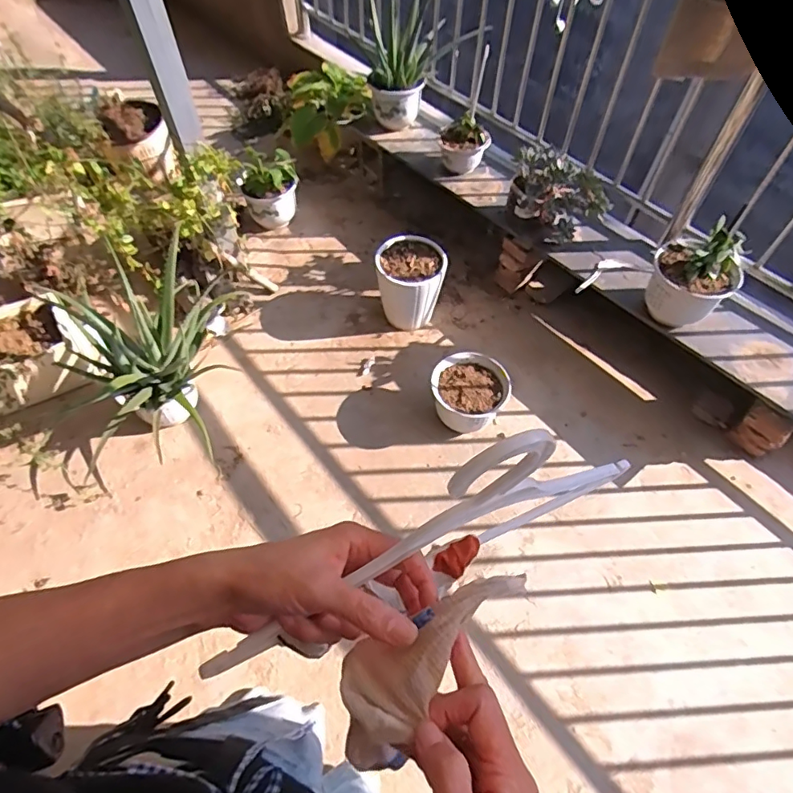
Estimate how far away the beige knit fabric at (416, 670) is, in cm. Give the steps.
Edge pixels: (502, 575), (361, 771)
True size: about 14.8 cm
Size in the image = sqrt((502 - 361)^2 + (771 - 575)^2) = 241 px
Focal length: about 510 px
Depth = focal length * true size / size in the image = 510 * 14.8 / 241 = 31.3 cm
